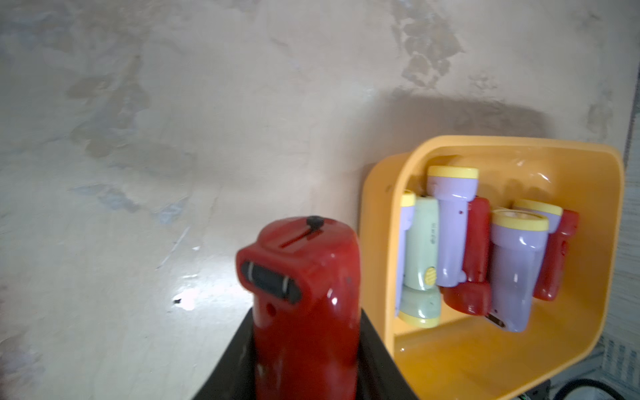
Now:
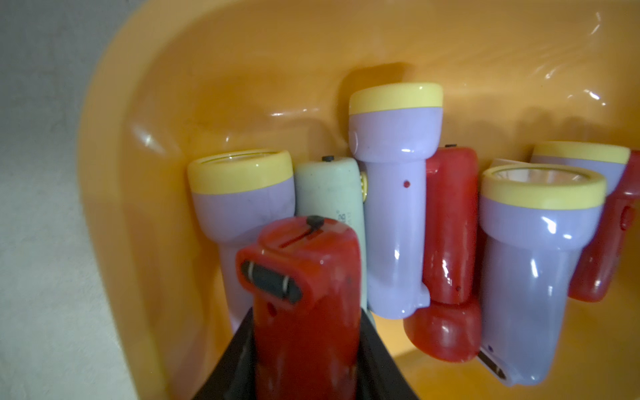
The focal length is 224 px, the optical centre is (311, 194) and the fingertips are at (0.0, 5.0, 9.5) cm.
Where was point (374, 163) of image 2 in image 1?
[443, 201]
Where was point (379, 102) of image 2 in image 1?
[449, 174]
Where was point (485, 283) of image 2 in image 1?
[493, 272]
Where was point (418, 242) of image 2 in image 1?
[462, 245]
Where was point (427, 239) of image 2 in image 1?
[466, 244]
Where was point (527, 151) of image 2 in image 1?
[510, 203]
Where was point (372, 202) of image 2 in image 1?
[442, 220]
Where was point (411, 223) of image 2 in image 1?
[459, 233]
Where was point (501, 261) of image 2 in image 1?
[500, 258]
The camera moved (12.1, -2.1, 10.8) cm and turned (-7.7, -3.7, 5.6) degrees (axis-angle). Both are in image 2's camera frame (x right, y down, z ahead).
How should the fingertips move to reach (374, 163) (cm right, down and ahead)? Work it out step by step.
Same point in image 1: (443, 201)
Lens distortion: small
Without the rotation = (443, 201) rotated by (7.7, 3.7, -5.6) degrees = (463, 156)
Parallax in x = 463 - 374 = 89 px
Pixels from centre = 463 - 311 = 152 px
Depth = (focal length * move right - pixels from centre * move ahead) / parallax = (224 * 12.1 - 152 * 10.8) / 89 = (2710.4 - 1641.6) / 89 = 1068.8 / 89 = 12.0 cm
Right of the camera ≈ 3.4 cm
Down from the camera ≈ -1.5 cm
From the fingertips = (right, down, depth) - fingertips = (3.4, -1.5, 12.0) - (0.0, 5.0, 9.5) = (3.4, -6.5, 2.5) cm
Between the fingers? no
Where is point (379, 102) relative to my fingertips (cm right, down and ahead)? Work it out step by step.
Same point in image 1: (449, 174)
Lens distortion: small
Without the rotation = (449, 174) rotated by (7.7, 3.7, -5.6) degrees = (469, 126)
Parallax in x = 469 - 379 = 90 px
Pixels from centre = 469 - 311 = 158 px
Depth = (focal length * move right - pixels from centre * move ahead) / parallax = (224 * 12.1 - 158 * 10.8) / 90 = (2710.4 - 1706.4) / 90 = 1004 / 90 = 11.2 cm
Right of the camera ≈ 3.4 cm
Down from the camera ≈ -4.3 cm
From the fingertips = (right, down, depth) - fingertips = (3.4, -4.3, 11.2) - (0.0, 5.0, 9.5) = (3.4, -9.3, 1.7) cm
Between the fingers? no
